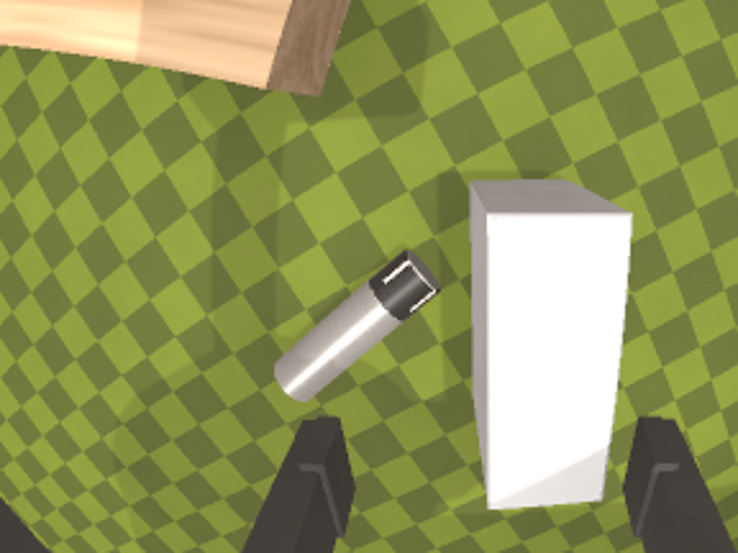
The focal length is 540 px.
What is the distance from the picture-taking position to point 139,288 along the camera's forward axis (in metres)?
0.16

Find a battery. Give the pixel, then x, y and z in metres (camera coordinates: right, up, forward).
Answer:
[357,326], at (-0.003, -0.013, 0.137)

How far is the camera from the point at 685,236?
134 millimetres

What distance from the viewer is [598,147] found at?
0.428ft

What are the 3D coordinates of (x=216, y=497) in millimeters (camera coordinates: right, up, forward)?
(-57, -77, 178)

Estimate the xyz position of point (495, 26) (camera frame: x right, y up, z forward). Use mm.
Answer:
(29, 64, 125)

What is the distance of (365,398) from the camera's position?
159mm

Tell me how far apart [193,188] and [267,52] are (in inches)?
2.62

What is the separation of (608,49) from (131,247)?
0.472 feet

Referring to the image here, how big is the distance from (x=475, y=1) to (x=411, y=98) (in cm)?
3.0

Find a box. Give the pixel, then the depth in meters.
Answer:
(547,336), 0.094 meters

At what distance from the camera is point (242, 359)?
6.31 inches

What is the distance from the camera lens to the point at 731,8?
0.371 feet

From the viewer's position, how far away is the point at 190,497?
18.0 cm

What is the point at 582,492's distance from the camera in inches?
4.05
